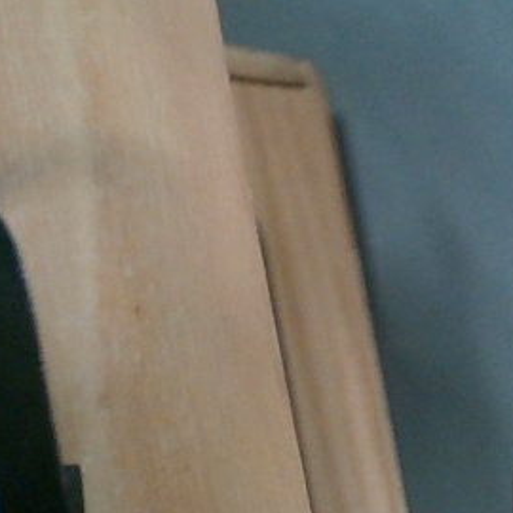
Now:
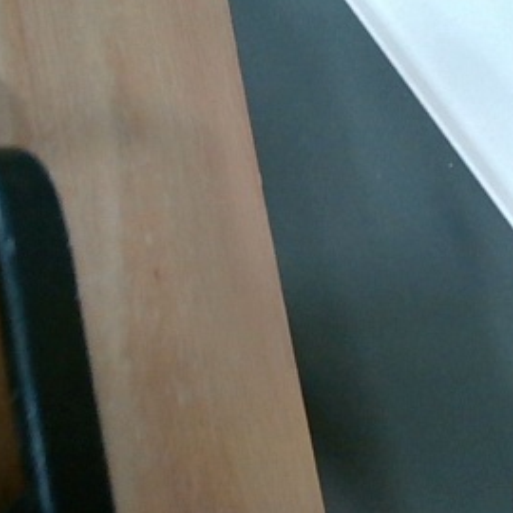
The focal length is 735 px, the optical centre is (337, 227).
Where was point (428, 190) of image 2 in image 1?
out of view
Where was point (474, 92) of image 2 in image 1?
out of view
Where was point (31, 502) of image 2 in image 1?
on the gripper
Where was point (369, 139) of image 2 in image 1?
out of view
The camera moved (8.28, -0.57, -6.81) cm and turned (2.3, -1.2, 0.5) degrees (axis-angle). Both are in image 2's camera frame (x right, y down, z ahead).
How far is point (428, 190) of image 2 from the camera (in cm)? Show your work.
Match in image 1: out of view, so can't triangulate
Depth by eye ≈ 37.8 cm
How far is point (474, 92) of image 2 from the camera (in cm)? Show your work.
Match in image 1: out of view, so can't triangulate
Depth by eye ≈ 36.0 cm
